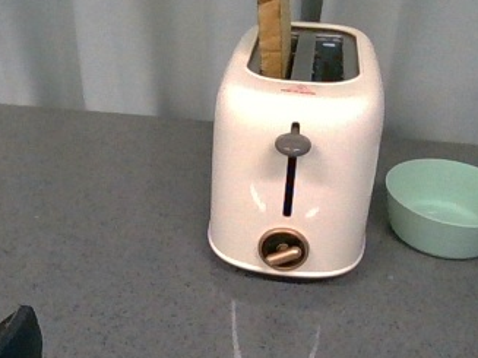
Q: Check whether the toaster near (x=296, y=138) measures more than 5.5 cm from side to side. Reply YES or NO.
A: YES
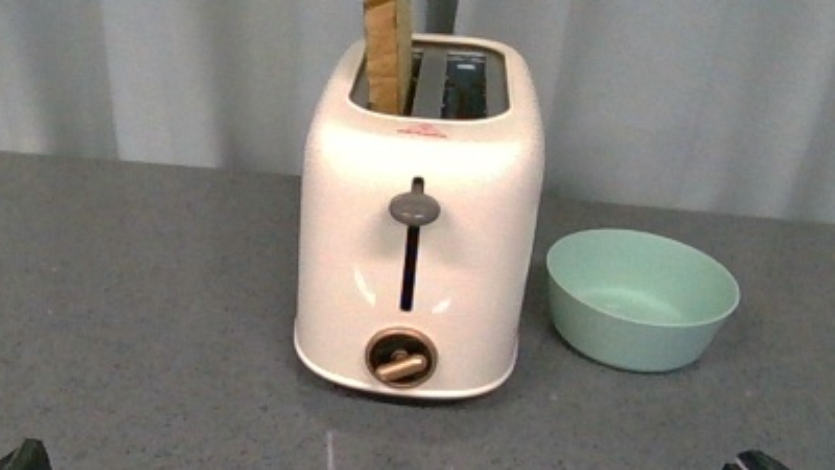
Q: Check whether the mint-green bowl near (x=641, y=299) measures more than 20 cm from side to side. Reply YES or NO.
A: NO
